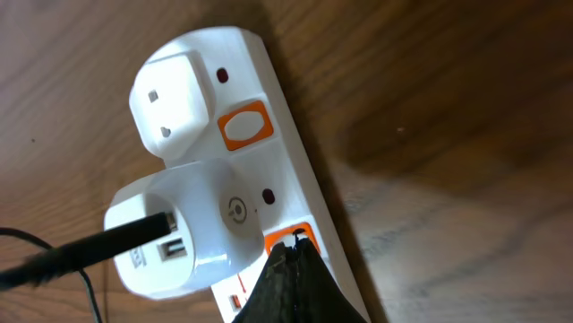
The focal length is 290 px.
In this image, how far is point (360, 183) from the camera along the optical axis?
127 millimetres

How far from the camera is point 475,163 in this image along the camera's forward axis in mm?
106

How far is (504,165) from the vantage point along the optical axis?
0.102 m

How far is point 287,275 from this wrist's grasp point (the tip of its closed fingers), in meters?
0.024

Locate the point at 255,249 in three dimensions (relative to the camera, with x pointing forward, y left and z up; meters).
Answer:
(0.106, 0.010, -0.033)

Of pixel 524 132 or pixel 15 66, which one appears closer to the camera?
pixel 524 132

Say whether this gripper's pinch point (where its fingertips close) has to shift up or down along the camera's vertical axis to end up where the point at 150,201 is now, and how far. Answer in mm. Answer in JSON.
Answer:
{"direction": "up", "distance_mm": 20}

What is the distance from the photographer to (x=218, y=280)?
0.340 ft

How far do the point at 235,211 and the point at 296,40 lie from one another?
81 millimetres

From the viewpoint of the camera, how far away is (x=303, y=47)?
5.13 inches

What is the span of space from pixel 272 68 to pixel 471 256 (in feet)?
0.373

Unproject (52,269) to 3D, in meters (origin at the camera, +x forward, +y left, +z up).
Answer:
(0.076, 0.061, -0.029)

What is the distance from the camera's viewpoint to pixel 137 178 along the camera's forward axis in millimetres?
199

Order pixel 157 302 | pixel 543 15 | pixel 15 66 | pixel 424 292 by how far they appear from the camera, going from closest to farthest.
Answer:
pixel 543 15
pixel 424 292
pixel 157 302
pixel 15 66

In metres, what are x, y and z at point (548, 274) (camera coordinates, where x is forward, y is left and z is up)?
(0.100, -0.092, -0.039)

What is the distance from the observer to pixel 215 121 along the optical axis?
0.126 meters

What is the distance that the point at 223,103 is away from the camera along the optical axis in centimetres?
12.5

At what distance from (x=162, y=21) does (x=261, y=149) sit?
0.107 m

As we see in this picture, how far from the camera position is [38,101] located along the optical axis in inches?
9.74

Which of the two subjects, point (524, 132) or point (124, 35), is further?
point (124, 35)

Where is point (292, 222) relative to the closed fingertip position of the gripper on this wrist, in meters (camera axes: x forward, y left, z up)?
(0.027, -0.004, 0.009)

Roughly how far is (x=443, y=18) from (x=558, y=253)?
0.090 meters

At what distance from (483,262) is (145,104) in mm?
161

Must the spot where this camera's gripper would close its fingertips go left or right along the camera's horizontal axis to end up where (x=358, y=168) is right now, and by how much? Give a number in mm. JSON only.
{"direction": "right", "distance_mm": 33}

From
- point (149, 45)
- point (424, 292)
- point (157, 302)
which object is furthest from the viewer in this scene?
point (157, 302)

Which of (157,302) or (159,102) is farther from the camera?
(157,302)

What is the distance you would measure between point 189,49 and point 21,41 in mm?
220
